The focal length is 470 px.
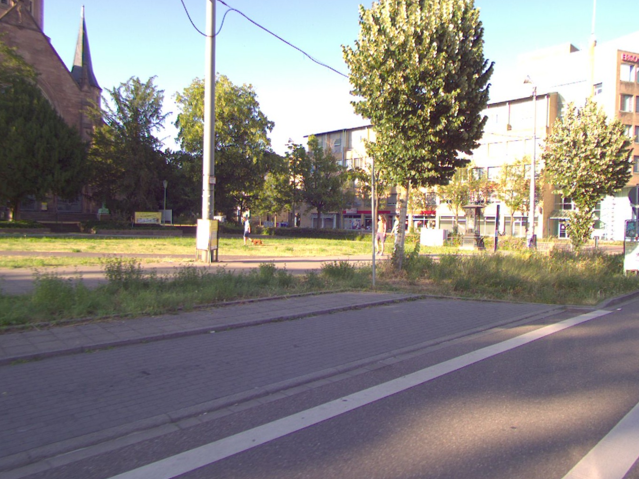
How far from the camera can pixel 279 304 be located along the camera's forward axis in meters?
8.06

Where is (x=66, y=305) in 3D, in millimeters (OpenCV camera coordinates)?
(-3711, 941, 6686)

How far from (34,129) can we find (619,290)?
36.8 meters

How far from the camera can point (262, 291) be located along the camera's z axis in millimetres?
8999

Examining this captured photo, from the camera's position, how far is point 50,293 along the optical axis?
6998 mm

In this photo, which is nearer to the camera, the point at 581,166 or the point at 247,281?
the point at 247,281

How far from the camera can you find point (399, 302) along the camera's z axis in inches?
359

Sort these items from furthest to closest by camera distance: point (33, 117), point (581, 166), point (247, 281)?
point (33, 117)
point (581, 166)
point (247, 281)

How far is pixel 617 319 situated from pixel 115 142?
42057 millimetres

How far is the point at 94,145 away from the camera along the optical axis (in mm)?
45584

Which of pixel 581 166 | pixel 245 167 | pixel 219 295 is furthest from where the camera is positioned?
pixel 245 167

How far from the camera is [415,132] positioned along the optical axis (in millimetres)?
11266

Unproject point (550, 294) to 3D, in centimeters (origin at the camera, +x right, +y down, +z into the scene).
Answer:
(505, 116, 1059)

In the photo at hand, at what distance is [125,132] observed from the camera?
43895mm

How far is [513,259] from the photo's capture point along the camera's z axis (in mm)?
13360

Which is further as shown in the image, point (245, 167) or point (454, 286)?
point (245, 167)

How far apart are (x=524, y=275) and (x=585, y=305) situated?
2.49 m

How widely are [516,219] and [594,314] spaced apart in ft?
217

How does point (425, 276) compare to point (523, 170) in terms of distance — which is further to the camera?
point (523, 170)

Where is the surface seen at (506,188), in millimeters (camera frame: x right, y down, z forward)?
(25999, -6835, 66727)

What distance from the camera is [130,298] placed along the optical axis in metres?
7.61

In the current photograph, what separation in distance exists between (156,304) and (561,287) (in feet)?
31.2

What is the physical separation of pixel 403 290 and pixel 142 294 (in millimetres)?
5346
